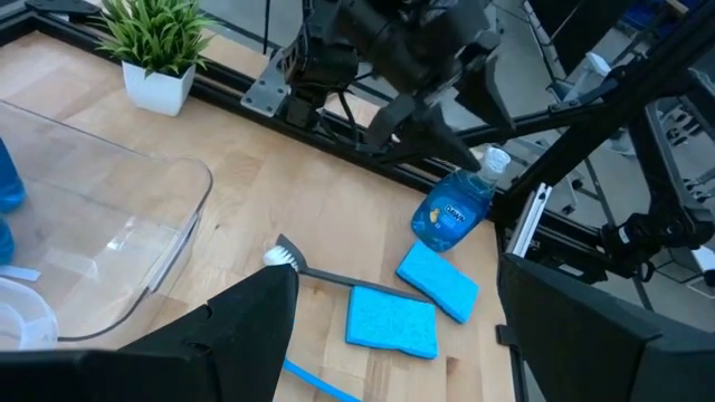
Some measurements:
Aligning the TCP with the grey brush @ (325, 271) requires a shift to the left.
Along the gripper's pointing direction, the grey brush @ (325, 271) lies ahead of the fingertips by 255 millimetres.
